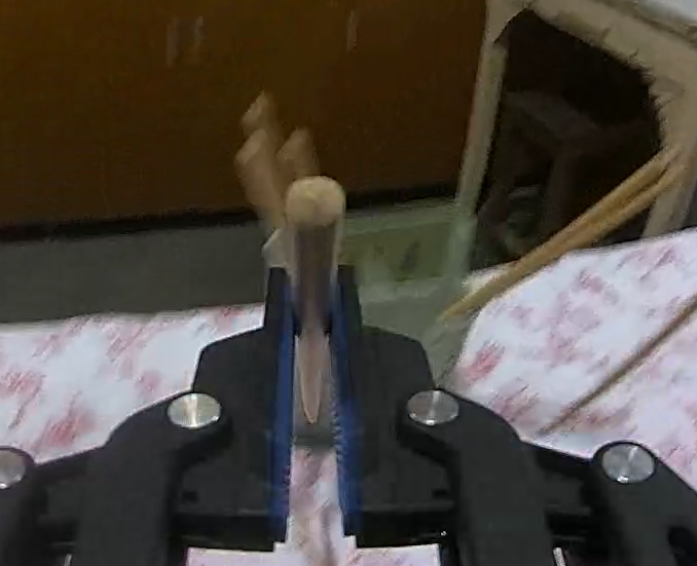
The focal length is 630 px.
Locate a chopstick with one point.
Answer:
(315,275)

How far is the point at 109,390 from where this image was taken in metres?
0.448

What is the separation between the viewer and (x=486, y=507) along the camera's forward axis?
0.070 meters

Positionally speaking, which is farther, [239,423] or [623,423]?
[623,423]

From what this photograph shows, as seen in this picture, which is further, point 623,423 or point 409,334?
point 623,423

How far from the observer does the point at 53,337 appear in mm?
477

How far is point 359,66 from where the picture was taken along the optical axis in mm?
1546

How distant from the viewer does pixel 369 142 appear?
67.46 inches

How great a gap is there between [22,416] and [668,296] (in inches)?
23.89

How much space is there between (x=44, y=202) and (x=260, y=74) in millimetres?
654

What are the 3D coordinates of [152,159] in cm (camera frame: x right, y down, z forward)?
(-49.4, -30.0, 151.8)

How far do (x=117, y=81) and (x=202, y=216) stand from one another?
485 millimetres

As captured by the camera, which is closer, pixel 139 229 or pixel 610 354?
pixel 610 354

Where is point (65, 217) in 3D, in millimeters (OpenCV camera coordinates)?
(-740, -148, 1538)

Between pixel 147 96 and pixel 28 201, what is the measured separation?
0.432 m

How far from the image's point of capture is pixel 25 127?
1341 millimetres

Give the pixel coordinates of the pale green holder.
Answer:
[417,275]

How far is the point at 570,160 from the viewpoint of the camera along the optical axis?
1.370 meters

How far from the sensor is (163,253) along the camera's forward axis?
159.5 centimetres
